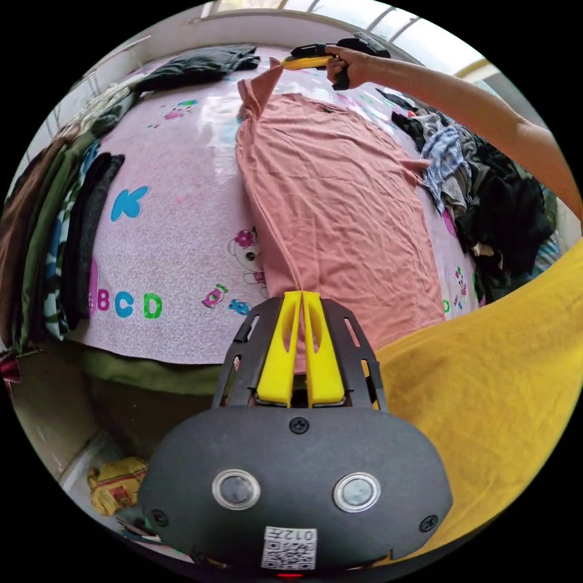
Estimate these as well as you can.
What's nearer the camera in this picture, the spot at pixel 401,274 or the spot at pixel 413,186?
the spot at pixel 401,274
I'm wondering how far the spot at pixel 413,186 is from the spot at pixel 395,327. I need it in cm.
around 55.1 cm
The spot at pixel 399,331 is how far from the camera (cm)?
around 38.8 cm
